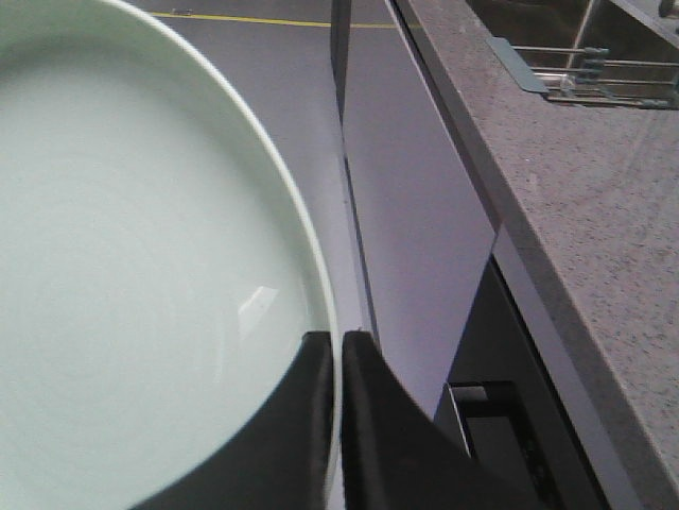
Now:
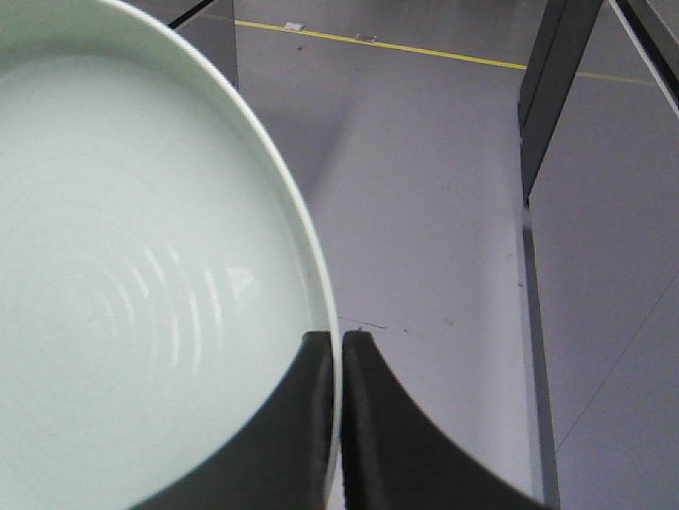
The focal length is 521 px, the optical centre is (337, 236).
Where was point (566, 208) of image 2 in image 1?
[360, 124]
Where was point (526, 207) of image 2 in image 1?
[343, 141]
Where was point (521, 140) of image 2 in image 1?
[335, 87]
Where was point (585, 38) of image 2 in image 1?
out of view
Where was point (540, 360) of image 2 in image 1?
[364, 253]
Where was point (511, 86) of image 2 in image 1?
[323, 42]
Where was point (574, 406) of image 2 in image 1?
[379, 267]
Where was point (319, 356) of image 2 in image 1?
on the gripper
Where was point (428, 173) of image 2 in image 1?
hidden
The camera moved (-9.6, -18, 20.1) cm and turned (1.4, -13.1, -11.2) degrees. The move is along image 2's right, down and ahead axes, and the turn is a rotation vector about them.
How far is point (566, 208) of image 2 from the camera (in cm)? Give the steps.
In image 1: (360, 124)
Lens distortion: small
Corrected for the turn = (360, 124) rotated by (-1.4, 13.1, 11.2) degrees = (503, 152)
Parallax in x = 503 - 566 = -63 px
Pixels from centre = 503 - 337 = 166 px
Depth = (focal length * move right - pixels from centre * move ahead) / parallax = (521 * (-9.6) - 166 * 20.1) / (-63) = (-5001.6 - 3336.6) / (-63) = -8338.2 / (-63) = 132.4 cm
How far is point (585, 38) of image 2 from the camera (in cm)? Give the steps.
In image 1: out of view, so can't triangulate
Estimated depth ~ 154.1 cm
